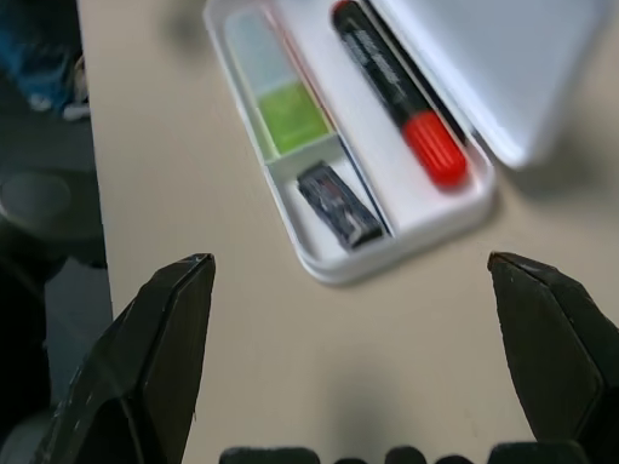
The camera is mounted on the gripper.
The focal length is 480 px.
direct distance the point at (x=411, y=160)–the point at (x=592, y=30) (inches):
4
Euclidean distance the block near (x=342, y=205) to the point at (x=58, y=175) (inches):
14
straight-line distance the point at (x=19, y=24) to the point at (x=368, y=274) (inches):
48
